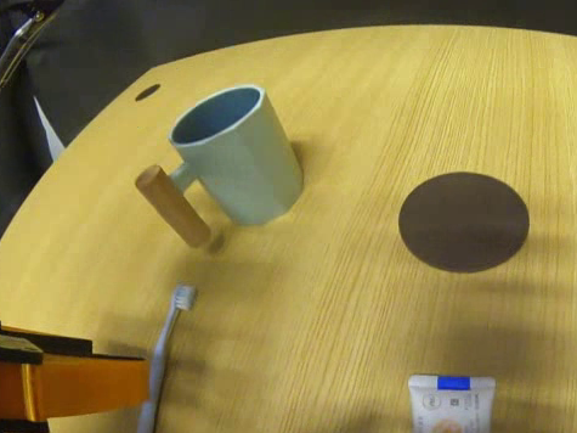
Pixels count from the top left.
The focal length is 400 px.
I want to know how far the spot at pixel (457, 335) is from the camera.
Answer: The depth is 17.6 cm.
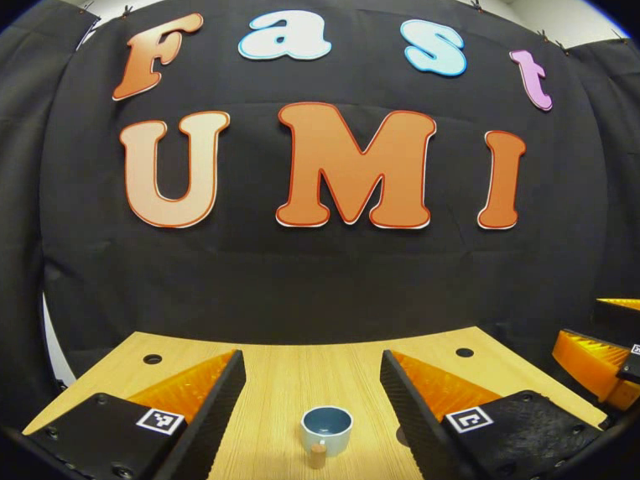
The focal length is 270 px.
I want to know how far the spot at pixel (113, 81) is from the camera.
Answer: The depth is 50.0 cm.
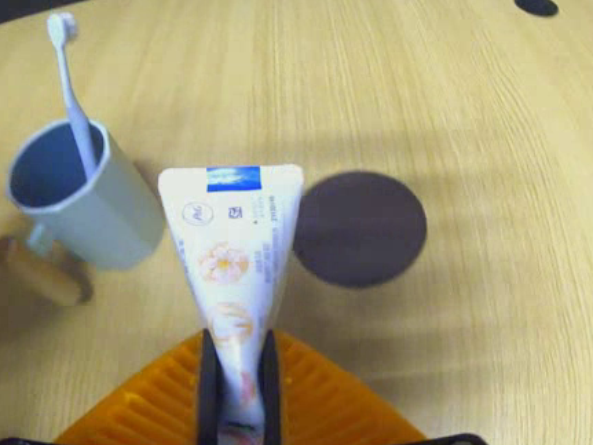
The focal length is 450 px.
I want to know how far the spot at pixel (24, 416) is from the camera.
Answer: The depth is 22.2 cm.
